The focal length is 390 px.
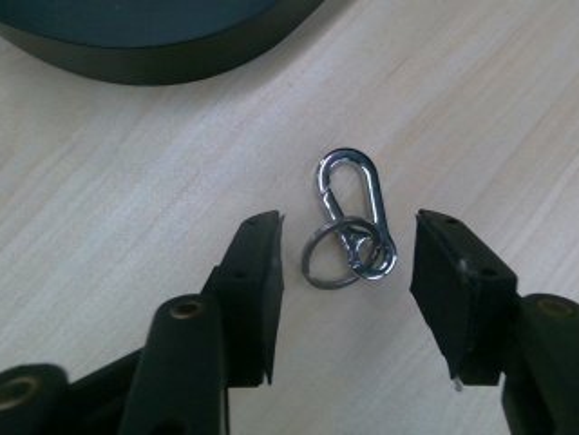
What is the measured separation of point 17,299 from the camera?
0.135 metres

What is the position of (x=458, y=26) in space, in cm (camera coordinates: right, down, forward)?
(6.8, -7.7, 15.3)

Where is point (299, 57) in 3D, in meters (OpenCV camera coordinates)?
(0.004, -0.060, 0.147)

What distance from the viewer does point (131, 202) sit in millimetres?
139

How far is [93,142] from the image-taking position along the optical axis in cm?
13.9

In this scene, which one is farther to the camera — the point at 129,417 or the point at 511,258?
the point at 511,258

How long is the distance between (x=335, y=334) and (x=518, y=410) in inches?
3.23

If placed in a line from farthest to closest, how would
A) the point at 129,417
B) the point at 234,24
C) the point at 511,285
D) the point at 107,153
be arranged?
the point at 107,153, the point at 234,24, the point at 511,285, the point at 129,417

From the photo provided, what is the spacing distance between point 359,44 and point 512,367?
124mm

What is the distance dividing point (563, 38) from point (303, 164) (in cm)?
12.4

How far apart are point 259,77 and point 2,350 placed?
127 mm

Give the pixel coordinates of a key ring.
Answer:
[350, 222]

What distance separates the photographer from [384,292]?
0.146 m

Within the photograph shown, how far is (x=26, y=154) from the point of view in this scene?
137 mm

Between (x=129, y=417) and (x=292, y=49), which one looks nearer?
(x=129, y=417)

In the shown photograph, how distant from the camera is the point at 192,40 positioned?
115mm

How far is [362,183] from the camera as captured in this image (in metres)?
0.147

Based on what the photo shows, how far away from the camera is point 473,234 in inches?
3.40
